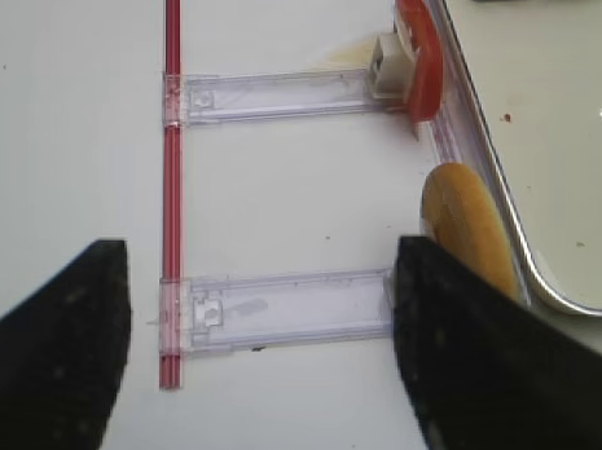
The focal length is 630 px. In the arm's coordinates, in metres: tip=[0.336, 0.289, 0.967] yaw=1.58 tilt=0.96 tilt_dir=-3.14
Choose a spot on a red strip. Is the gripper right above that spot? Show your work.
Red strip: at (172, 162)
Going straight down, the gripper lands at: (255, 448)
Offset right in the picture: about -0.050 m
Offset up in the picture: about 0.155 m
Picture right, in the arm's axes = (cos(yaw), sin(yaw)) = (cos(1.58), sin(1.58)) = (-0.009, 1.000)
Picture up, in the arm's axes = (-sin(yaw), cos(yaw)) = (-1.000, -0.009)
Move = offset right * picture right + offset up * picture up = -0.050 * (-0.009, 1.000) + 0.155 * (-1.000, -0.009) = (-0.155, -0.051) m
New position = tip + move = (0.336, 0.289) + (-0.155, -0.051) = (0.181, 0.238) m
Distance to move = sqrt((-0.155)^2 + (-0.051)^2) = 0.163 m
Lined up (within 0.02 m)? 0.163 >= 0.02, so no
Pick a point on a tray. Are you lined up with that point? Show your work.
Tray: at (570, 74)
Going straight down, the gripper lands at: (255, 448)
Offset right in the picture: about 0.205 m
Offset up in the picture: about 0.218 m
Picture right, in the arm's axes = (cos(yaw), sin(yaw)) = (cos(1.58), sin(1.58)) = (-0.009, 1.000)
Picture up, in the arm's axes = (-sin(yaw), cos(yaw)) = (-1.000, -0.009)
Move = offset right * picture right + offset up * picture up = 0.205 * (-0.009, 1.000) + 0.218 * (-1.000, -0.009) = (-0.220, 0.203) m
New position = tip + move = (0.336, 0.289) + (-0.220, 0.203) = (0.116, 0.492) m
Distance to move = sqrt((-0.220)^2 + 0.203^2) = 0.299 m
Lined up (within 0.02 m)? 0.299 >= 0.02, so no
